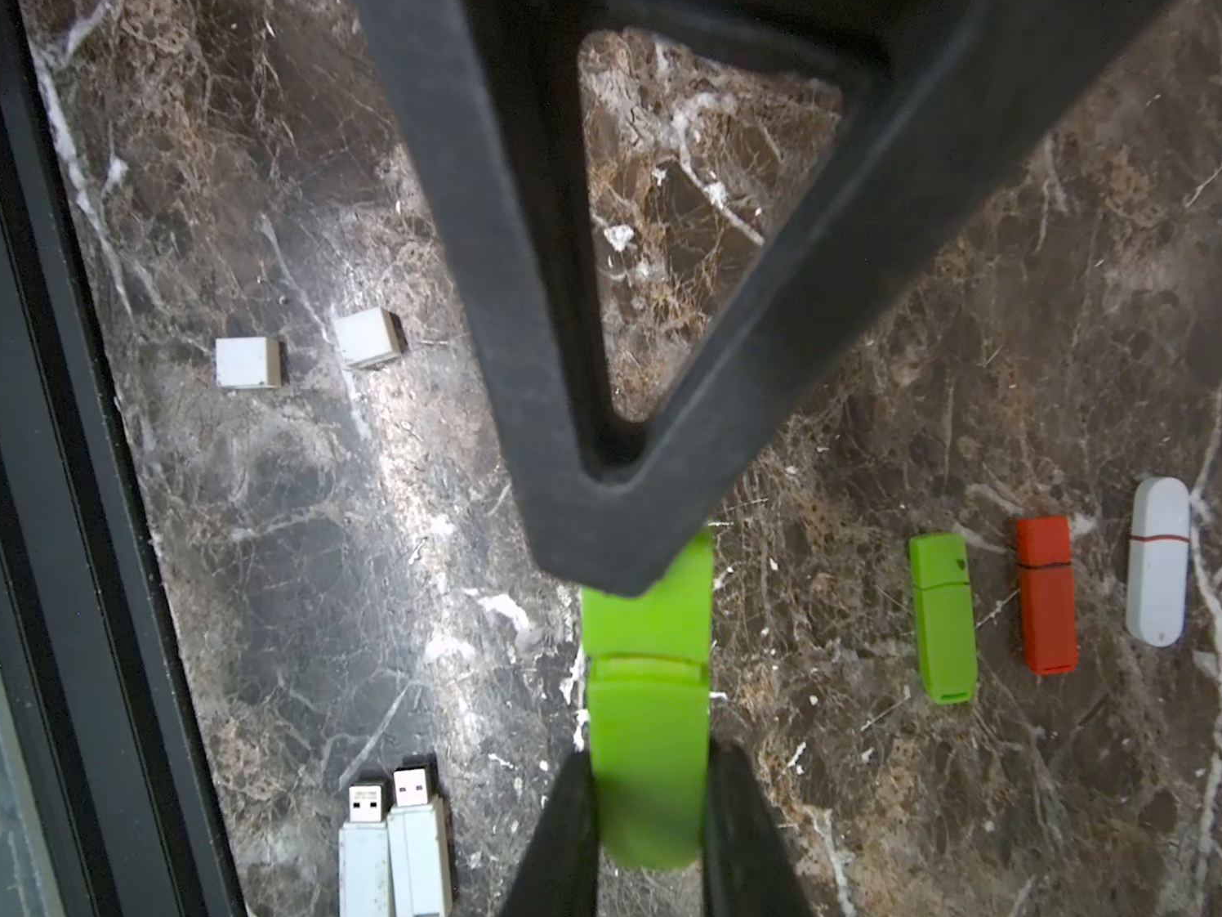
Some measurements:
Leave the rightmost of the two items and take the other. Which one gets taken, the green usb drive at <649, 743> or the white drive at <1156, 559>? the green usb drive
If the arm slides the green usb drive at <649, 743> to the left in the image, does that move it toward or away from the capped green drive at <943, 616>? away from
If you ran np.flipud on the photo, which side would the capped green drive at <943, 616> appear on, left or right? right
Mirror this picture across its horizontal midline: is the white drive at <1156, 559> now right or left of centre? right
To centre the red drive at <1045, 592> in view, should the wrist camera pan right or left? right
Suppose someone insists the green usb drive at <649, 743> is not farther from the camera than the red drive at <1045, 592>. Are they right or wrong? right
